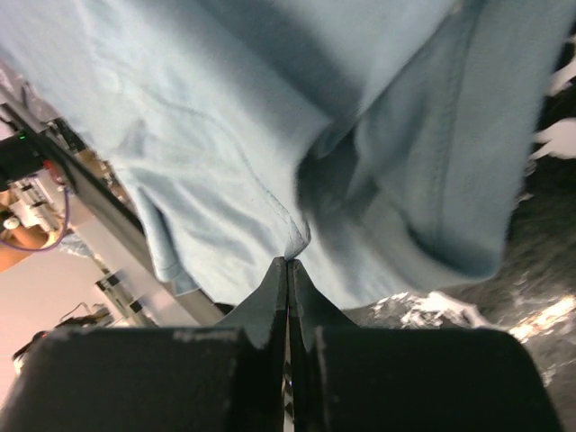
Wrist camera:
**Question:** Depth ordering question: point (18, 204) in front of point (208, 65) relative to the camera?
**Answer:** nope

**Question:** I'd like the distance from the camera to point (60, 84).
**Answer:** The depth of point (60, 84) is 312 mm.

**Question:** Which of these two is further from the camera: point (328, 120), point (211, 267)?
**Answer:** Of point (328, 120) and point (211, 267), the one with the larger depth is point (211, 267).

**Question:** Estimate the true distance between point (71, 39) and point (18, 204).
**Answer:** The distance separating point (71, 39) and point (18, 204) is roughly 1524 mm.

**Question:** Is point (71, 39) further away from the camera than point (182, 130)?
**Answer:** yep

